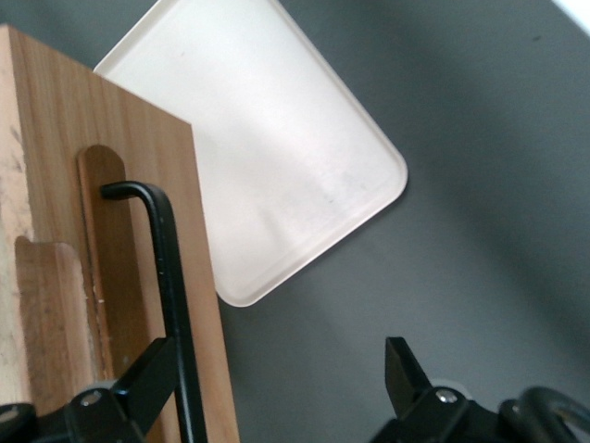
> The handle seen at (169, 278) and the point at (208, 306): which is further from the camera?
point at (208, 306)
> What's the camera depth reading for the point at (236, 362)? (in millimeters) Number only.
450
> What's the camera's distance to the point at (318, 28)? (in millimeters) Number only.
409
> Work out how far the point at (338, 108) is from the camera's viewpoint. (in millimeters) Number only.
408
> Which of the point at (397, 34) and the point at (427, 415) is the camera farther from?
point at (397, 34)
